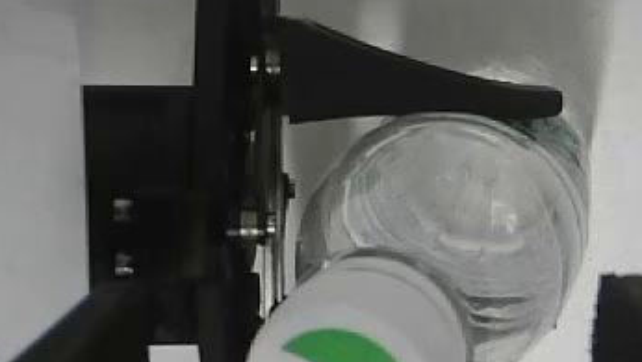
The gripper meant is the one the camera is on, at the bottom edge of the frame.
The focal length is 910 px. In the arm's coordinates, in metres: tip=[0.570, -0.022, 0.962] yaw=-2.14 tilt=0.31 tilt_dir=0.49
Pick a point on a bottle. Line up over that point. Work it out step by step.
Bottle: pixel (444, 234)
Spot straight below the gripper: (410, 276)
Offset right in the image ≈ -0.004 m
Offset up in the image ≈ -0.012 m (as if seen from straight overhead; perspective puts the point's pixel above the landing spot)
Image right, in the arm's axes = (cos(yaw), sin(yaw)) = (cos(-2.14), sin(-2.14)) = (-0.539, -0.842)
Image up, in the arm's axes = (-sin(yaw), cos(yaw)) = (0.842, -0.539)
Move = offset right × image right + offset up × image up = -0.004 × (-0.539, -0.842) + (-0.012) × (0.842, -0.539) = (-0.008, 0.010) m
Target = tip + move = (0.570, -0.022) + (-0.008, 0.010) = (0.562, -0.012) m
Length of the move = √((-0.008)² + 0.010²) = 0.013 m
Already lined up (within 0.02 m)? 0.013 < 0.02, so yes
